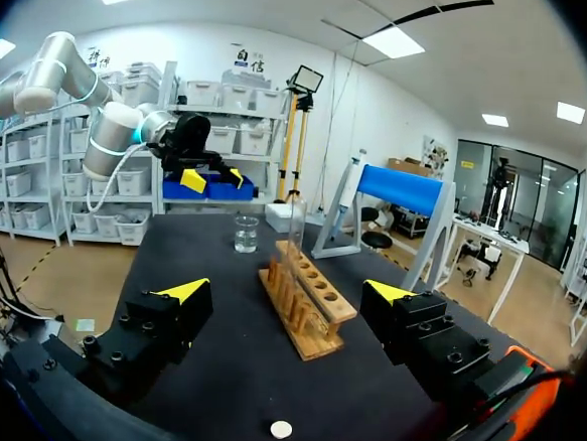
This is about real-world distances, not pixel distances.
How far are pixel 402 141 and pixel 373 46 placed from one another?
6.188 ft

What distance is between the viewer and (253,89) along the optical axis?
168.1cm

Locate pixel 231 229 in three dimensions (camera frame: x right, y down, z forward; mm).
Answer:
(-210, 30, 695)

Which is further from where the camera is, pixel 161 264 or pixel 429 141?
pixel 429 141

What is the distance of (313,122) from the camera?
2539 millimetres

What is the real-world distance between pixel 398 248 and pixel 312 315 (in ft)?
9.061

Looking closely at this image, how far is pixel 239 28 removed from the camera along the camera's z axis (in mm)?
1724

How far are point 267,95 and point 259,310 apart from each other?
1923 millimetres

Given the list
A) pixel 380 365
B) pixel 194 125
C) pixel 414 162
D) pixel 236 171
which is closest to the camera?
pixel 380 365

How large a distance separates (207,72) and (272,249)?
90.85 inches

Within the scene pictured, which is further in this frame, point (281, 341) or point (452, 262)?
point (452, 262)

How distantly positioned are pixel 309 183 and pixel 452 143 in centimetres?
451.2

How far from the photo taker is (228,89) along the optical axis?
5.215 ft

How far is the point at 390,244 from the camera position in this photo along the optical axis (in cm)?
184.5

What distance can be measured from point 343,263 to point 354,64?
3225mm

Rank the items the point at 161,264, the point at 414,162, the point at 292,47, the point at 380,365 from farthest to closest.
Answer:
the point at 414,162 > the point at 292,47 > the point at 161,264 > the point at 380,365

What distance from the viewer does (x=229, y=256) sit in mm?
525

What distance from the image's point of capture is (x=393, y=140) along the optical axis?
3.231m

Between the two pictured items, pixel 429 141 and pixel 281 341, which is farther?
pixel 429 141

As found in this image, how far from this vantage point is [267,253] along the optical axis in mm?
572

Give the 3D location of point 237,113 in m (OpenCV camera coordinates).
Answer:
(-0.503, -0.955, 1.682)

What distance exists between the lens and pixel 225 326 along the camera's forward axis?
0.304m

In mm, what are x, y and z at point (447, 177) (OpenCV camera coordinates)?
(4058, -1048, 4426)
